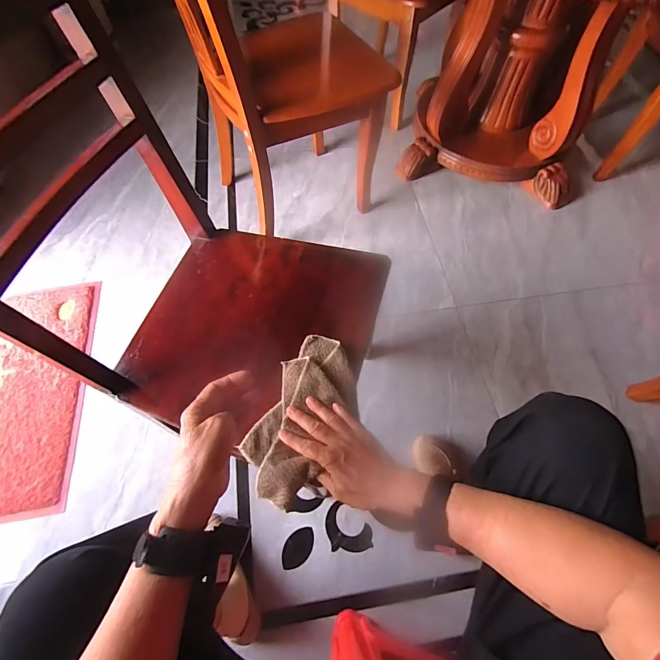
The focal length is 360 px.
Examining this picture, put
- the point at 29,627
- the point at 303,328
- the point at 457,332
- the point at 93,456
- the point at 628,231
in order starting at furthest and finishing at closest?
the point at 628,231, the point at 457,332, the point at 93,456, the point at 303,328, the point at 29,627

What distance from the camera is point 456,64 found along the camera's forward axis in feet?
3.411

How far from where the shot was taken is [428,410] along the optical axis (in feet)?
3.055

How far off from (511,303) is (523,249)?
0.745 feet

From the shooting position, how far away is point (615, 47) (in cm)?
122.0

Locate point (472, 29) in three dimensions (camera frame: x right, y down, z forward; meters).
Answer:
(0.390, -0.823, 0.988)

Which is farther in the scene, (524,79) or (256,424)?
(524,79)

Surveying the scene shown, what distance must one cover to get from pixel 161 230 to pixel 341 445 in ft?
3.255

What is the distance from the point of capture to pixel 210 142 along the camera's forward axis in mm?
1341

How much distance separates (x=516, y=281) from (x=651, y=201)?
0.617m

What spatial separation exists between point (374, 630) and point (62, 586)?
57.1cm

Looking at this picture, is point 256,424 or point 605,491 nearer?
point 605,491

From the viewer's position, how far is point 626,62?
4.116ft

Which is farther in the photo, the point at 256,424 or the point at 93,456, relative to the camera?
the point at 93,456

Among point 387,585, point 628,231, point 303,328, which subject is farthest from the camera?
point 628,231

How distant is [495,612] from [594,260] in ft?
3.701

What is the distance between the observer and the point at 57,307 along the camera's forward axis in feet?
3.401

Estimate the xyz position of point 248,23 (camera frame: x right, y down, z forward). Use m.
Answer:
(-0.391, -1.463, 1.722)

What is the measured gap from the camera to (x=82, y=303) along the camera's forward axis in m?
1.032

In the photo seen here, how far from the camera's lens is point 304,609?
28.30 inches

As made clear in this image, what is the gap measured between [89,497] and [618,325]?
4.656 feet

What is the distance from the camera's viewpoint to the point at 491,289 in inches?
42.81

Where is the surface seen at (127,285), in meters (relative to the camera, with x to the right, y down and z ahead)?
(-0.594, -0.130, 1.057)
